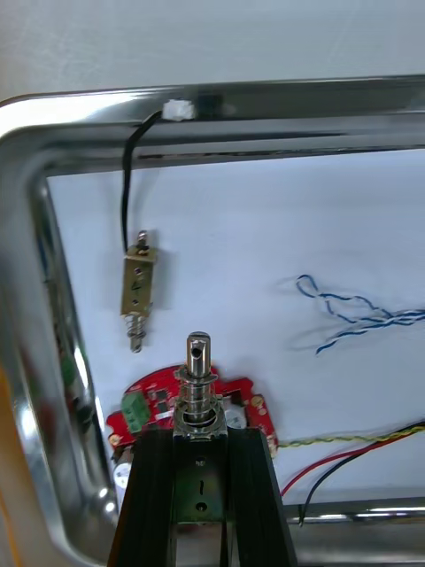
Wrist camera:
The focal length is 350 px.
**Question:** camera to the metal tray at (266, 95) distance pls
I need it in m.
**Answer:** 0.117 m.

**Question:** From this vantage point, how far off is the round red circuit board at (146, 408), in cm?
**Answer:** 18.7 cm.

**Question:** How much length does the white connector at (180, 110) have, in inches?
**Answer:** 0.4 in.

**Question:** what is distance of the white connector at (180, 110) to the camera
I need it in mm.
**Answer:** 119 mm.

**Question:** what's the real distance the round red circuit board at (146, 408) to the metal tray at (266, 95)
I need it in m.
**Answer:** 0.159 m.

